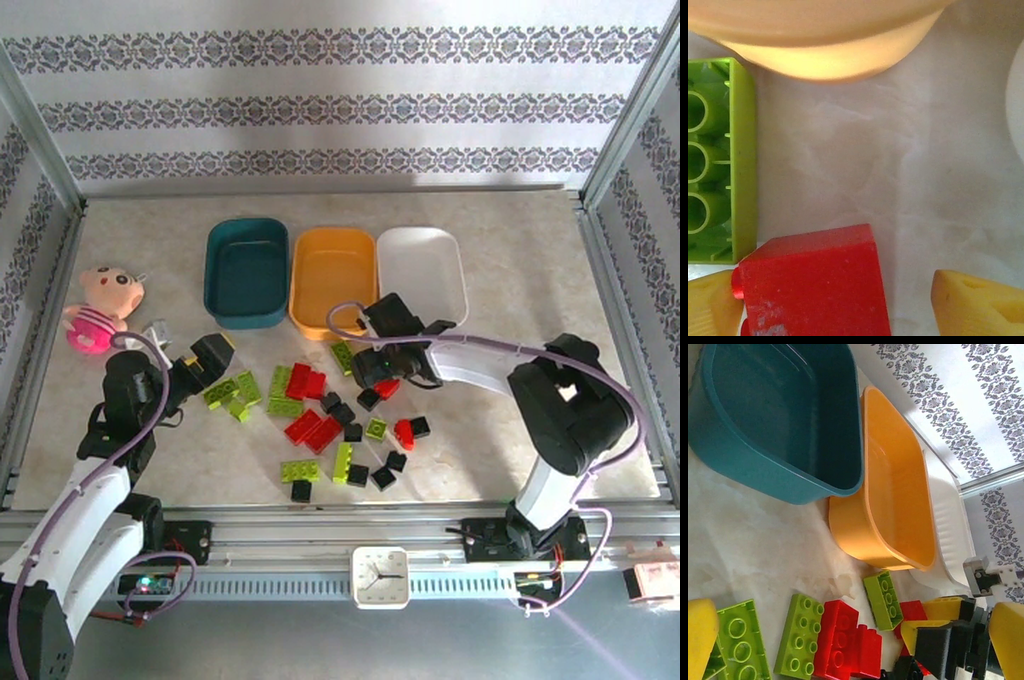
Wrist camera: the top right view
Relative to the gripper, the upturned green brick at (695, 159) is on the left.
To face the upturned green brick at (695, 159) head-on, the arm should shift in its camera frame up.
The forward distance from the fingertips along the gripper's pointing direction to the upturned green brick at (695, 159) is 0.9 in.
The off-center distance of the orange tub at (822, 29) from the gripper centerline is 0.1 in left.
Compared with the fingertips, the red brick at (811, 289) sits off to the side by 0.3 in left.
